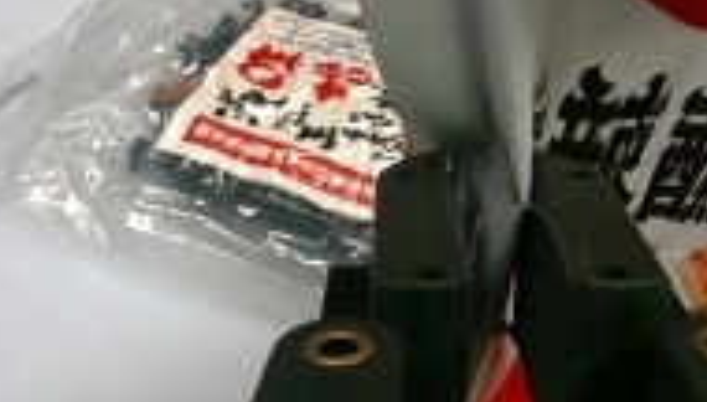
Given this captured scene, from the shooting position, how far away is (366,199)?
277 millimetres

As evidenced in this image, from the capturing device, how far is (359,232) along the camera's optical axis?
0.269 metres

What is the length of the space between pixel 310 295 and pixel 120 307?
5.9 centimetres

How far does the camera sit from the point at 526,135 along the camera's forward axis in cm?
10.6

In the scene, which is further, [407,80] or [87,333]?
[87,333]

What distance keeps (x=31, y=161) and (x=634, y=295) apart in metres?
0.249

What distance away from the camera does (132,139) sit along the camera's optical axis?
0.288m

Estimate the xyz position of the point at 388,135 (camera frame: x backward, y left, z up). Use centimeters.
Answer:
(-29.6, -1.4, 2.3)

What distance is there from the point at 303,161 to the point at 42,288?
92mm

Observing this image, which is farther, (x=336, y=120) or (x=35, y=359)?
(x=336, y=120)

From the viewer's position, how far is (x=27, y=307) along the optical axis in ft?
0.828

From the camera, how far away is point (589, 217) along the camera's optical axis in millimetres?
92

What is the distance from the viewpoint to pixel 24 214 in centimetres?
27.6

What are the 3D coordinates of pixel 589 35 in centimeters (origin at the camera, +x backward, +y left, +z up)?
(-11.9, -3.5, 2.5)

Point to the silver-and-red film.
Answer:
(489,210)

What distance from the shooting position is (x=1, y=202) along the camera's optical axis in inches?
10.97

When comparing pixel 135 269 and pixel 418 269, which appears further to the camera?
pixel 135 269

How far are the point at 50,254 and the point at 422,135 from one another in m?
0.189
